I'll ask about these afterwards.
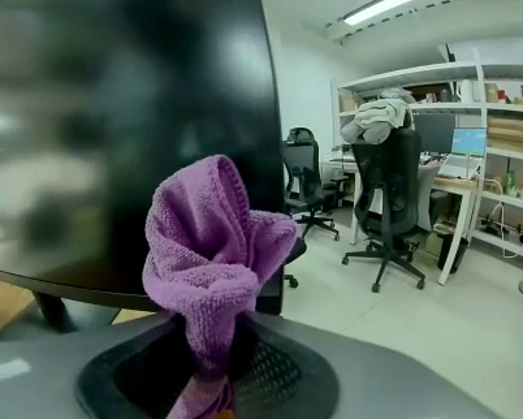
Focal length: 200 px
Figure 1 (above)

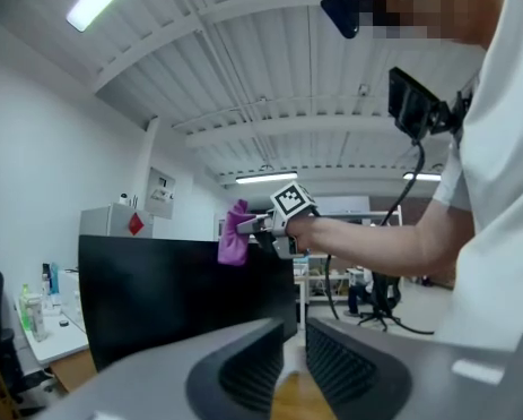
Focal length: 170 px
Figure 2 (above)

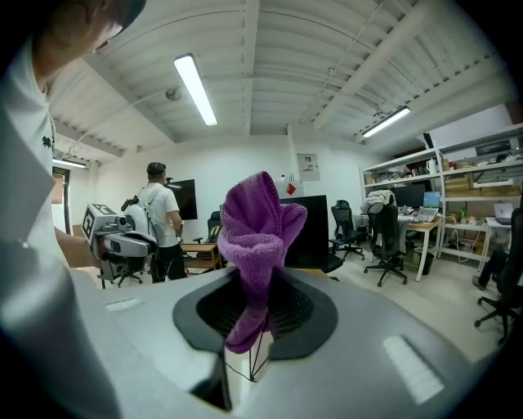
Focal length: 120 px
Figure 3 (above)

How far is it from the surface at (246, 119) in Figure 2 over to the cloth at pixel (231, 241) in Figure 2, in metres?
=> Roughly 2.10 m.
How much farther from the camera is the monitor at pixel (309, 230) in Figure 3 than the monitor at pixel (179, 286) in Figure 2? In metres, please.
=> 0.24 m.
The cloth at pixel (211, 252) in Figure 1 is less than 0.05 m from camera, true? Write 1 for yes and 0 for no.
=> 0
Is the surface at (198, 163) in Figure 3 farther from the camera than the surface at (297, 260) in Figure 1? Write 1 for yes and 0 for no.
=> 1
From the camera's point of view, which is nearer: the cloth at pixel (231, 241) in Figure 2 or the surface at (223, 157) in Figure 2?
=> The cloth at pixel (231, 241) in Figure 2.
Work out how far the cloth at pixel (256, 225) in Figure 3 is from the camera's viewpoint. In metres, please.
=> Roughly 0.10 m.
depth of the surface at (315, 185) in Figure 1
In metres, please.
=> Roughly 1.85 m.
